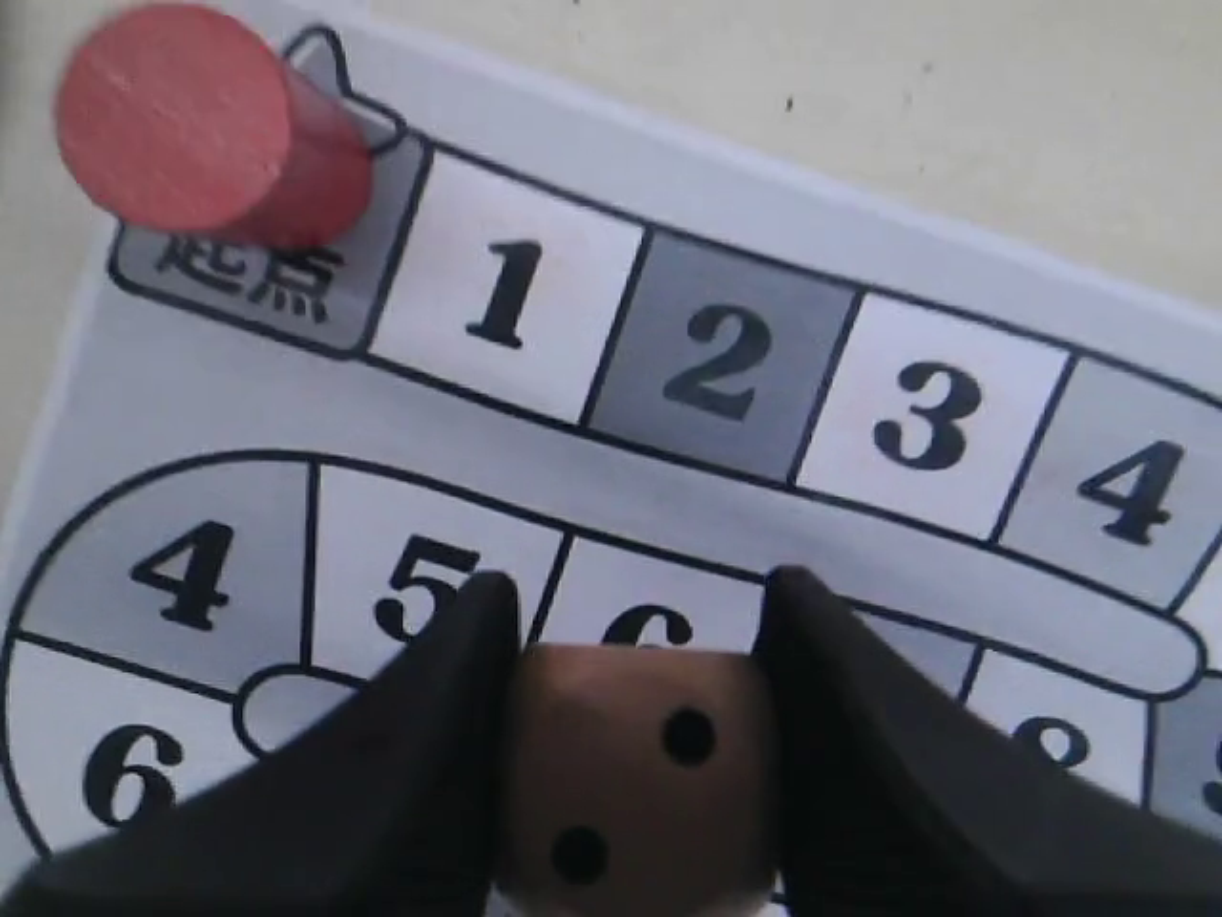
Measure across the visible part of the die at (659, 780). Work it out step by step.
Real size ~ 3.0 cm
Endpoints: (506, 780), (776, 780)
Size in the image = 776 - 506 = 270 px
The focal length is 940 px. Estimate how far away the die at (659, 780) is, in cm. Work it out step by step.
Depth = focal length * real size / size in the image = 940 * 3.0 / 270 = 10.4 cm
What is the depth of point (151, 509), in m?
0.19
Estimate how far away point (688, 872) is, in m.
0.10
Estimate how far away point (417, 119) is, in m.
0.19
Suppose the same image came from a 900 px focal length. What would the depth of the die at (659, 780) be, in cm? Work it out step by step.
Depth = focal length * real size / size in the image = 900 * 3.0 / 270 = 10.0 cm
